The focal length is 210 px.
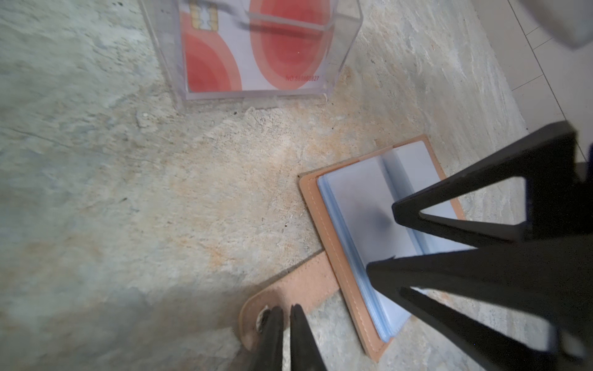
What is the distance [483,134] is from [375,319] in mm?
332

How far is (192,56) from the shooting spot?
90 mm

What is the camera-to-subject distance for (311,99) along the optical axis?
140 millimetres

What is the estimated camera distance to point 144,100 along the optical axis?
0.090 m

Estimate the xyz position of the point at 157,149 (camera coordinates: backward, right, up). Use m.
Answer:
(-0.088, -0.055, 0.018)

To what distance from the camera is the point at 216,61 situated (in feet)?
0.313

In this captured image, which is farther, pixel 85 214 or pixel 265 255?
pixel 265 255

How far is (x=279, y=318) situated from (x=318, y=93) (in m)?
0.129

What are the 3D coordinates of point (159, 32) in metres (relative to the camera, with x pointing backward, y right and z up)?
(-0.100, -0.062, 0.074)

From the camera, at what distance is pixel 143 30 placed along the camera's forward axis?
0.098m

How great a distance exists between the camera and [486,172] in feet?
0.328

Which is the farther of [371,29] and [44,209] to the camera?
[371,29]

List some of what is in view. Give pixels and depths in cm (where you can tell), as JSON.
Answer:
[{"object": "card holder", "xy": [352, 205], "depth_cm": 12.3}, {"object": "clear acrylic box", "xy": [257, 95]}]

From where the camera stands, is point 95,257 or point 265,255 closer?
point 95,257

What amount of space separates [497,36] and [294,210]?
0.737 m

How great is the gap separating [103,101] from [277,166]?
7.8 centimetres

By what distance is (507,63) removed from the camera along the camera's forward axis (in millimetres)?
492

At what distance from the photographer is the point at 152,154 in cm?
8.7
